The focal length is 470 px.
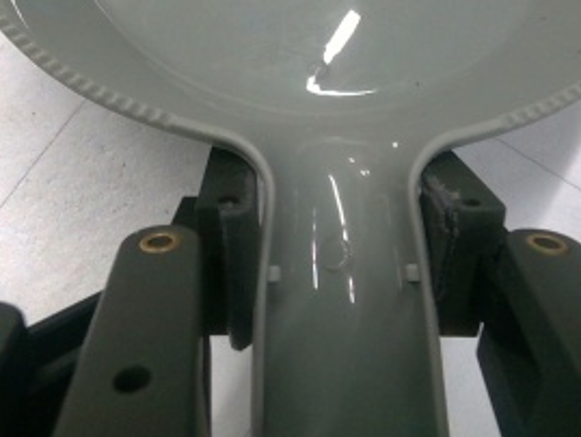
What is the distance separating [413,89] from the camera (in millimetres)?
115

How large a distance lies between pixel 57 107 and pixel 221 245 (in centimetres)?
9.2

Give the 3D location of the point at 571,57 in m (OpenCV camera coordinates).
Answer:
(0.060, -0.034, 0.099)

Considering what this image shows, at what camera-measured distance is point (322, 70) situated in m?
0.119

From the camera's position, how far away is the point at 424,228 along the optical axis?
0.282ft

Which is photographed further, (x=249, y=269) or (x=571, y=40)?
(x=571, y=40)

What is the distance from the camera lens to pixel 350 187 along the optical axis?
9.2 cm

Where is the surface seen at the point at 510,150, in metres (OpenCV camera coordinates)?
(0.063, -0.020, 0.133)

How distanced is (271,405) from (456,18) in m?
0.104

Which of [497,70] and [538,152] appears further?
[538,152]

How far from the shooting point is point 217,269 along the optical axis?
7.9 centimetres

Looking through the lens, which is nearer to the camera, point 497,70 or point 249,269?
point 249,269

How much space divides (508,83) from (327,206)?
51 millimetres

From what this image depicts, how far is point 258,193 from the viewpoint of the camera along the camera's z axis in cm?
8.5

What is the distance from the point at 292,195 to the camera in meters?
0.092

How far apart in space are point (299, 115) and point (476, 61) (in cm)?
4.7

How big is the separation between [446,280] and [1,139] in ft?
0.426

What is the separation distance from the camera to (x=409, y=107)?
11.0 cm

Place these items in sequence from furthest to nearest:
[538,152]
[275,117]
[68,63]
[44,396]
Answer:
[538,152] → [275,117] → [68,63] → [44,396]

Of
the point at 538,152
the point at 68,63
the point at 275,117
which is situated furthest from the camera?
the point at 538,152

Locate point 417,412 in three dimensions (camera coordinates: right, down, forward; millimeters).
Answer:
(20, 30, 72)

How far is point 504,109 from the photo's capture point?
3.60 inches
